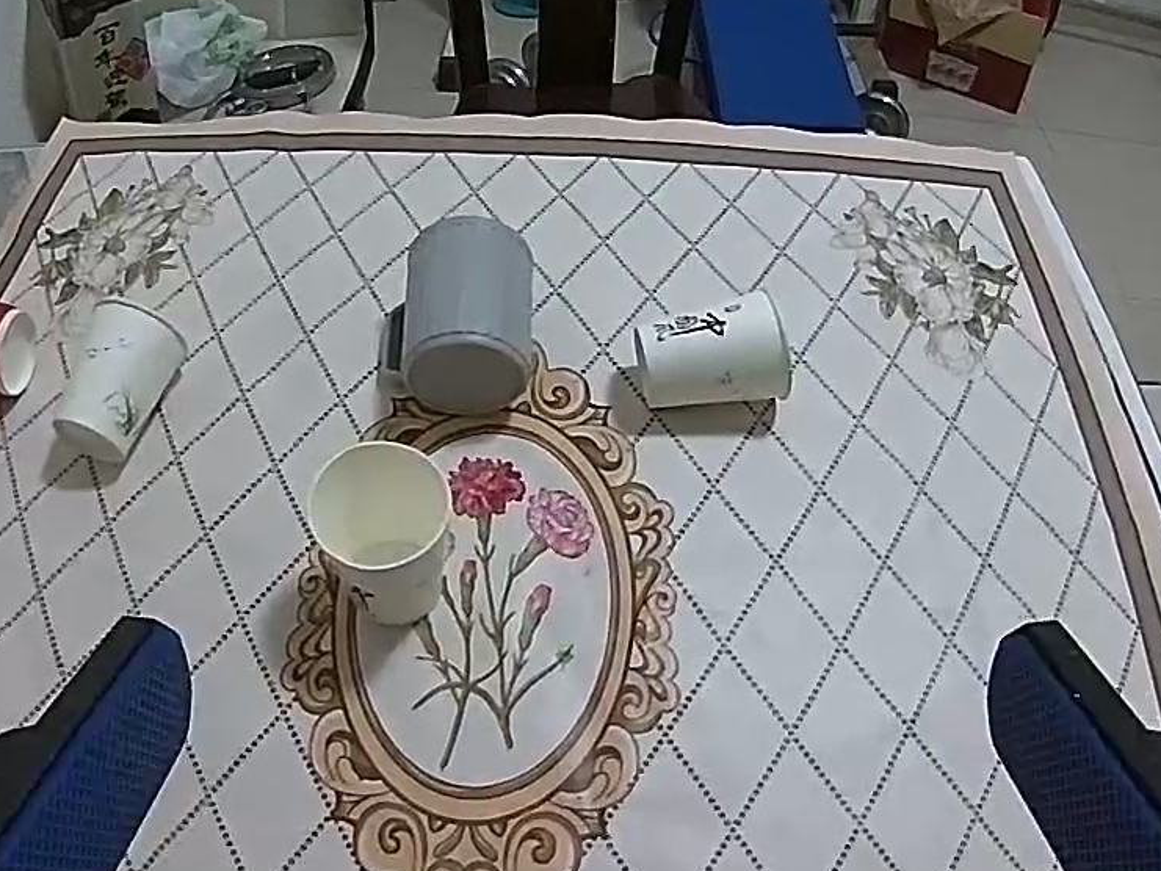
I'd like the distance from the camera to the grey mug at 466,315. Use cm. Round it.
56 centimeters
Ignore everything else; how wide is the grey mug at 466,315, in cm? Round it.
8 centimeters
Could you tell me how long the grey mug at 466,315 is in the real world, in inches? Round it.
5 inches
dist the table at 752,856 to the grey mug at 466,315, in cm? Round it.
34 centimeters
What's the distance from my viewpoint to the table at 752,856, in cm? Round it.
43 centimeters
